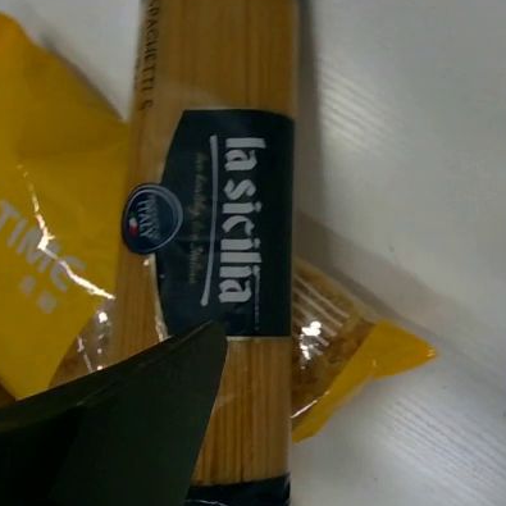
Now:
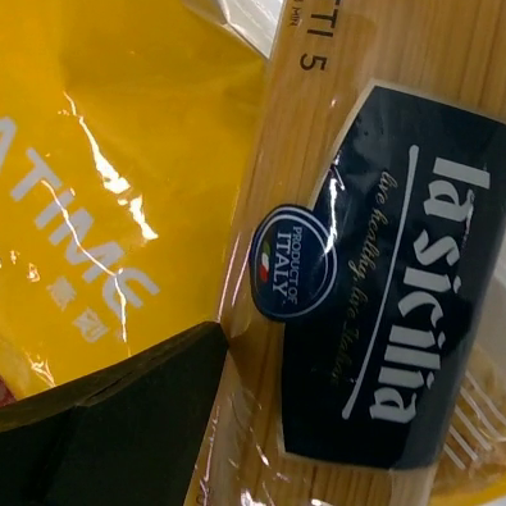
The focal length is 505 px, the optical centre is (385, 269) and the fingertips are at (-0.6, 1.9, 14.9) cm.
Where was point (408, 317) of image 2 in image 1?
[230, 232]
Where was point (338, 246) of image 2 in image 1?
[179, 200]
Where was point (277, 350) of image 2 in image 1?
[152, 272]
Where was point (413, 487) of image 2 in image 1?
[267, 352]
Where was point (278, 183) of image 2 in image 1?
[136, 174]
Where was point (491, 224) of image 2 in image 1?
[273, 167]
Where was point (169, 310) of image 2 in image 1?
[93, 275]
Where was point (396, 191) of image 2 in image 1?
[208, 162]
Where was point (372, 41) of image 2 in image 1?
[174, 85]
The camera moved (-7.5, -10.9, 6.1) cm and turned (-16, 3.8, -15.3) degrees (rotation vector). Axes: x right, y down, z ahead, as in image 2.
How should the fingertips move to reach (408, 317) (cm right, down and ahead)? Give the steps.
Match in image 1: (230, 232)
Lens distortion: small
Without the rotation = (230, 232) rotated by (16, -3.8, 15.3) degrees = (216, 32)
Parallax in y = 32 − 317 = -285 px
Pixels from centre = 32 − 269 = -237 px
Depth = (focal length × move down − pixels from centre × move ahead) ÷ parallax = (505 × (-10.9) − (-237) × 6.1) ÷ (-285) = (-5504.5 − (-1445.7)) ÷ (-285) = -4058.8 ÷ (-285) = 14.2 cm
Right of the camera = (x − centre x) × depth ÷ focal length = (408 − 385) × 14.2 ÷ 505 = 0.6 cm
Down from the camera = (y − centre y) × depth ÷ focal length = (317 − 269) × 14.2 ÷ 505 = 1.3 cm
From the fingertips = (right, down, depth) − fingertips = (0.6, 1.3, 14.2) − (-0.6, 1.9, 14.9) = (1.2, -0.6, -0.7) cm
Would the fingertips close on that exact spot? yes
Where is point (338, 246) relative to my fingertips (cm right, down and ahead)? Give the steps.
Match in image 1: (179, 200)
Lens distortion: small
Without the rotation = (179, 200) rotated by (16, -3.8, 15.3) degrees = (165, -23)
Parallax in y = -23 − 246 = -269 px
Pixels from centre = -23 − 269 = -292 px
Depth = (focal length × move down − pixels from centre × move ahead) ÷ parallax = (505 × (-10.9) − (-292) × 6.1) ÷ (-269) = (-5504.5 − (-1781.2)) ÷ (-269) = -3723.3 ÷ (-269) = 13.8 cm
Right of the camera = (x − centre x) × depth ÷ focal length = (338 − 385) × 13.8 ÷ 505 = -1.3 cm
Down from the camera = (y − centre y) × depth ÷ focal length = (246 − 269) × 13.8 ÷ 505 = -0.6 cm
From the fingertips = (right, down, depth) − fingertips = (-1.3, -0.6, 13.8) − (-0.6, 1.9, 14.9) = (-0.7, -2.5, -1.1) cm
Would the fingertips close on that exact spot? no
